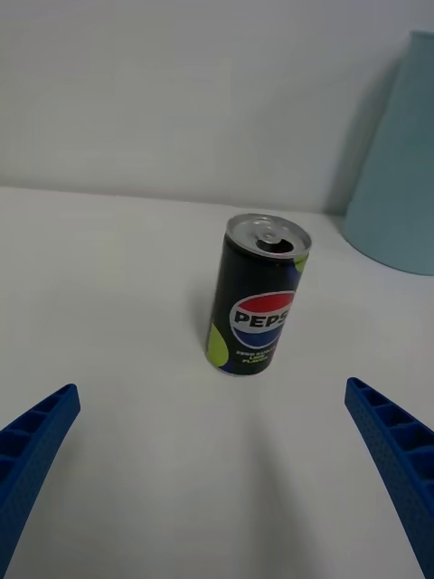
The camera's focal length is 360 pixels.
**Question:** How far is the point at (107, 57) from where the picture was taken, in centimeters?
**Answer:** 39.0 cm

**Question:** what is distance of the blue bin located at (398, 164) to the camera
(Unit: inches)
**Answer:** 14.9 in

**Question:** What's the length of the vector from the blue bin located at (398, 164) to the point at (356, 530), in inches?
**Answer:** 13.7 in

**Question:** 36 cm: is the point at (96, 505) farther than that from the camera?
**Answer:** No

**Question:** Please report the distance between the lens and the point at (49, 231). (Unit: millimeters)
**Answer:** 385 mm

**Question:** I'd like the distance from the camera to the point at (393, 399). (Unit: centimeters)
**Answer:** 25.5 cm

